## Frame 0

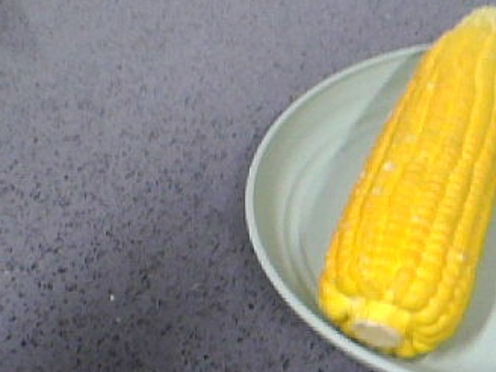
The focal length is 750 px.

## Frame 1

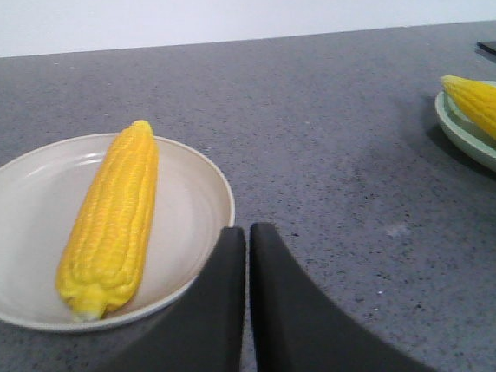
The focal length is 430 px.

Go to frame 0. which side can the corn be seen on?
right
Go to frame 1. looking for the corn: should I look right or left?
left
